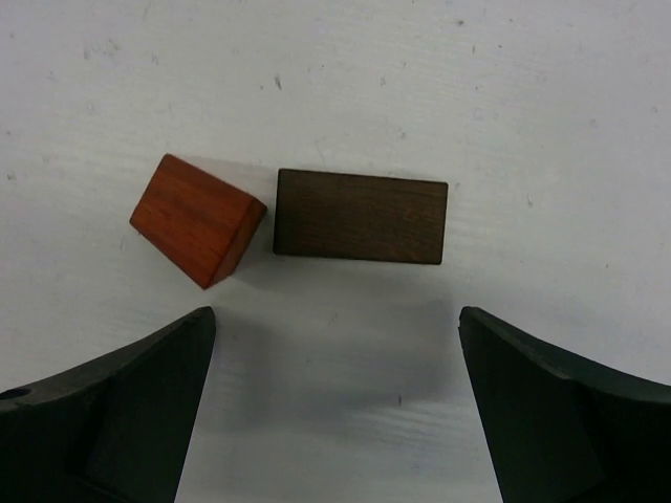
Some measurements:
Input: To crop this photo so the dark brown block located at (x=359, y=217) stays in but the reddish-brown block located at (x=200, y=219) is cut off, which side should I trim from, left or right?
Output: Left.
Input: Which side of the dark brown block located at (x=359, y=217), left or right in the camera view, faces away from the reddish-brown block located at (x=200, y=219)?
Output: Right.
